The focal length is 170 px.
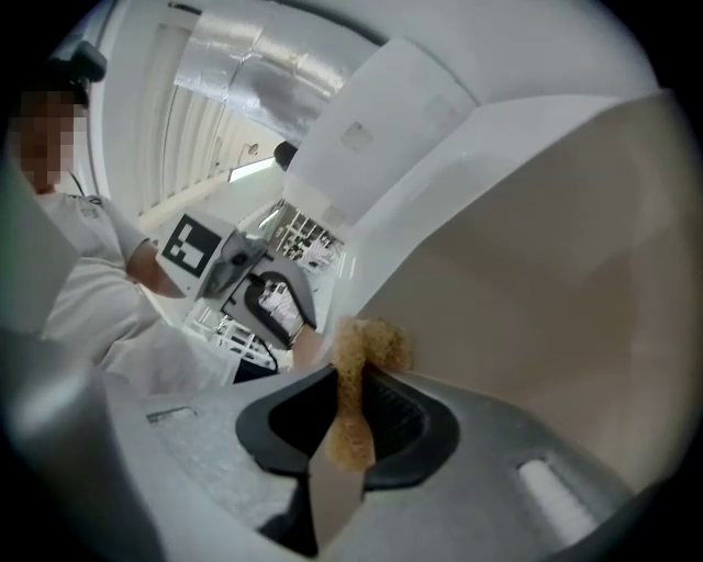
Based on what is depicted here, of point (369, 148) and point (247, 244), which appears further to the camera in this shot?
point (369, 148)

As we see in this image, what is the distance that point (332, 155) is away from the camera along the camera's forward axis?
33.8 centimetres

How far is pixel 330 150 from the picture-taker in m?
0.33

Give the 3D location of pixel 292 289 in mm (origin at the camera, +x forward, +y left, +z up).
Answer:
(192, 73, -12)

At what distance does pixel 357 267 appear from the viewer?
0.845 ft

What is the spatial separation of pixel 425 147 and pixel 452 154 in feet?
0.41

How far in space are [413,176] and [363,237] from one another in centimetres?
15.2

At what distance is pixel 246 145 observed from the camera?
6.640 ft

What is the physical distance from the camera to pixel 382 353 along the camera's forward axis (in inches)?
4.26

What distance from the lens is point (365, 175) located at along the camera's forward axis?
0.35 m

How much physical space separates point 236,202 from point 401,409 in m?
4.29

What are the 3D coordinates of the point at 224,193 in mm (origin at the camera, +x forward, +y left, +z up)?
(2420, 2400, 1599)

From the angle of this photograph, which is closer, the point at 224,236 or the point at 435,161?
the point at 224,236

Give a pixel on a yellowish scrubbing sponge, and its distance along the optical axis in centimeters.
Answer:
[359,349], 10.4 centimeters

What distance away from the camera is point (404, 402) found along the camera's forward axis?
6.1 cm

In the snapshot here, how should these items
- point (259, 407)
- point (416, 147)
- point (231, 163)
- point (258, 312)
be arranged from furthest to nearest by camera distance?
1. point (231, 163)
2. point (416, 147)
3. point (258, 312)
4. point (259, 407)

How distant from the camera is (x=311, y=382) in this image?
78 mm

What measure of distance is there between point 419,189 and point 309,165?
0.958 ft
